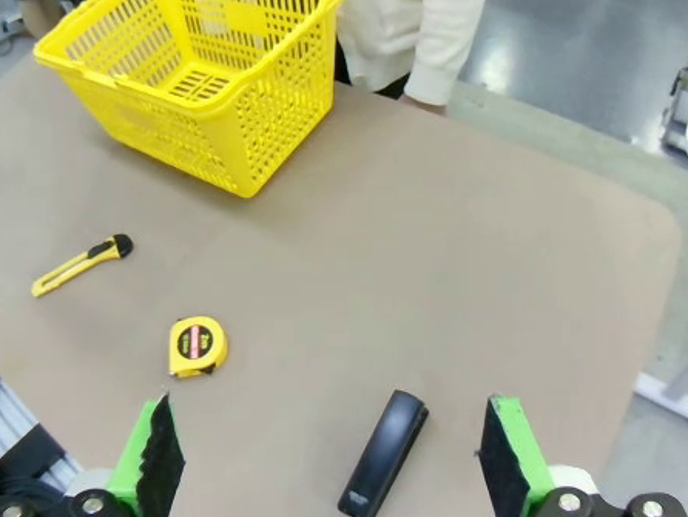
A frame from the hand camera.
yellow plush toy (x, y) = yellow plush toy not visible
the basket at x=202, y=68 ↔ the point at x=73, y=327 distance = 447 mm
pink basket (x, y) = not in the image
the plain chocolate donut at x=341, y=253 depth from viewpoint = not found
